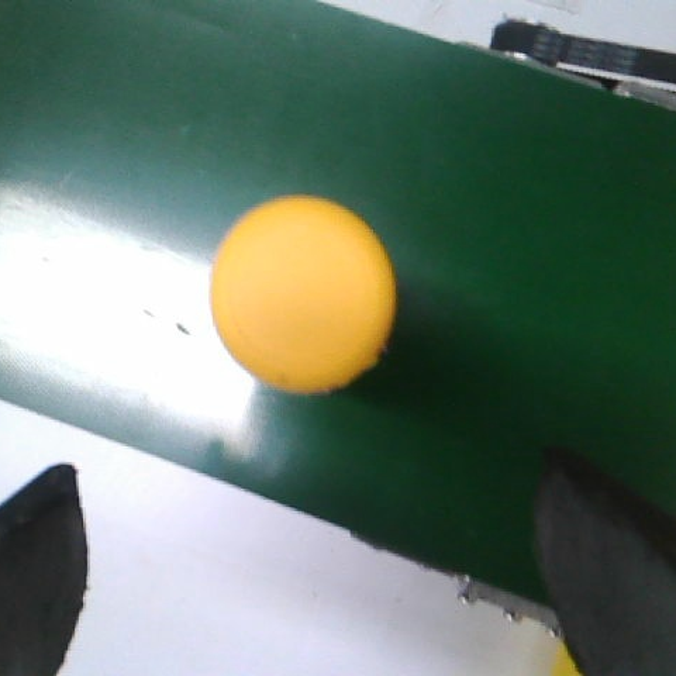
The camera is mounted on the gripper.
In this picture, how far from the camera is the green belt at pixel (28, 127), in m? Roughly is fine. 0.22 meters
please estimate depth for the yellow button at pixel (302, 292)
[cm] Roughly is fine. 12 centimeters
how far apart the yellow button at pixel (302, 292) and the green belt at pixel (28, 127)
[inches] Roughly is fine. 6 inches
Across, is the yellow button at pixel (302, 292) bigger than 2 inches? No
